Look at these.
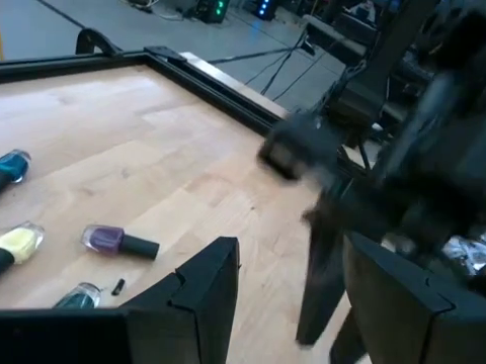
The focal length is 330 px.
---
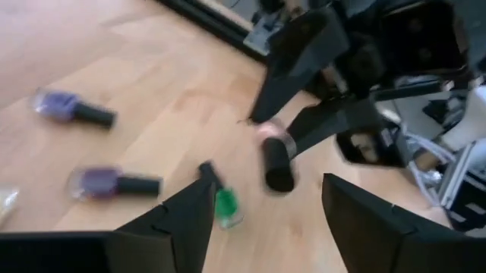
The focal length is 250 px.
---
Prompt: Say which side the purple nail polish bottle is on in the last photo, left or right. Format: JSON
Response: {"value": "left"}

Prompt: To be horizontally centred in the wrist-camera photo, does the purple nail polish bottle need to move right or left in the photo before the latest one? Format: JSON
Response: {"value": "right"}

